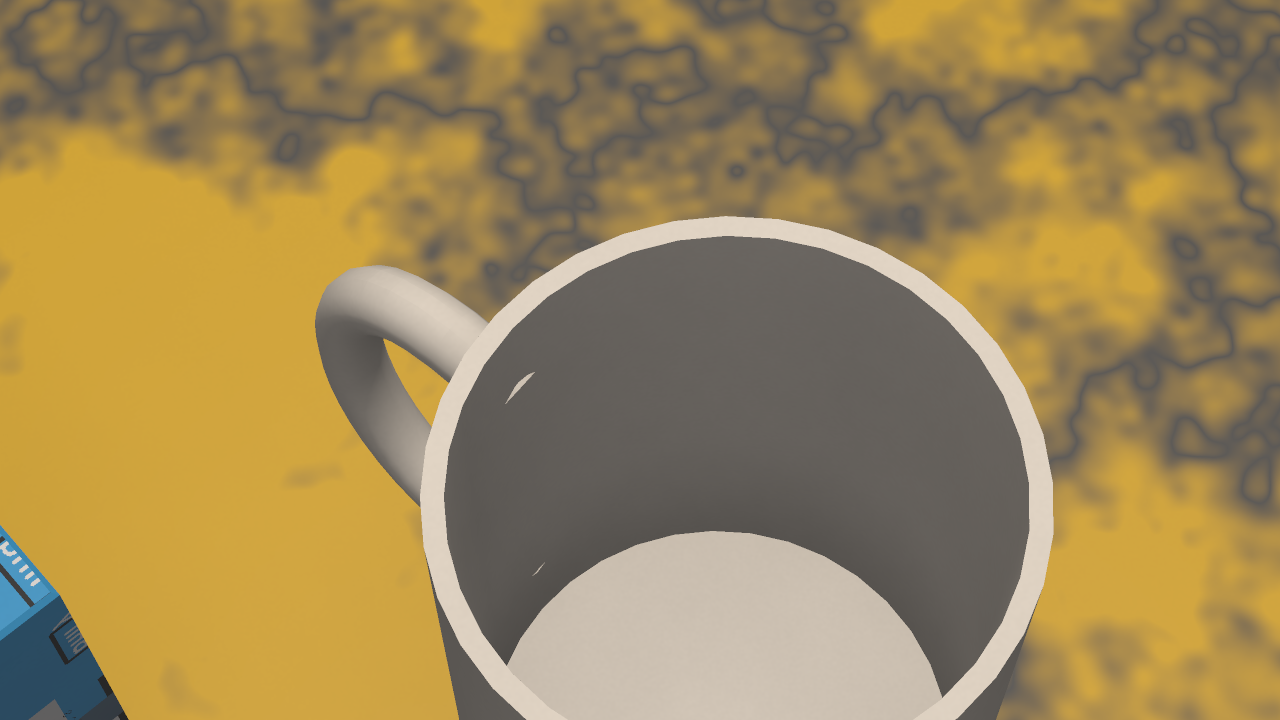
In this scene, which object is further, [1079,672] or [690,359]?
[1079,672]

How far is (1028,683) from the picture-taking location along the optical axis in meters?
0.421

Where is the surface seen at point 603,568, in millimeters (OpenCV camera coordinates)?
(-6, 34, 426)

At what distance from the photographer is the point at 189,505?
1.430 ft

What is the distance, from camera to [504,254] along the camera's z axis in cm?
45.8

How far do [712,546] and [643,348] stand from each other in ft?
0.233

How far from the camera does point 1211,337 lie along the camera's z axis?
0.449m

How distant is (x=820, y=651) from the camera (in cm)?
41.9

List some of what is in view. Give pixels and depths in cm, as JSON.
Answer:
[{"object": "mug", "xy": [710, 480], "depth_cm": 41.1}]

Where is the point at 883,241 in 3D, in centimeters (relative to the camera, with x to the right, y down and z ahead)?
(4.3, -2.1, 45.8)

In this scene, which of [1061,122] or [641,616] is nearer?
[641,616]

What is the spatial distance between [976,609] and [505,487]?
70 mm

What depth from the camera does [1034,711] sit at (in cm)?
41.9

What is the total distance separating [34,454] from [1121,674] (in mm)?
186

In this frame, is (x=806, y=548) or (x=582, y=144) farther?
(x=582, y=144)

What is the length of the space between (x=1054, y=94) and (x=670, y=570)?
0.390 feet

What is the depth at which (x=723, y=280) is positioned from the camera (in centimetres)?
35.2

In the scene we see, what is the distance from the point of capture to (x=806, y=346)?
365 millimetres
